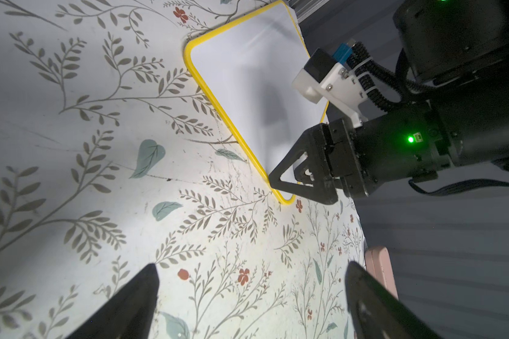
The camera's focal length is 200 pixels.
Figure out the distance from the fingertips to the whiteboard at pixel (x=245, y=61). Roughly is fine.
The separation between the fingertips and the whiteboard at pixel (x=245, y=61) measures 24 cm.
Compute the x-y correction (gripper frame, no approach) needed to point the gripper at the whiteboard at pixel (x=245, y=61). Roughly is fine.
Aligning the claw with the whiteboard at pixel (x=245, y=61) in the tool frame takes 1 cm left and 7 cm up.
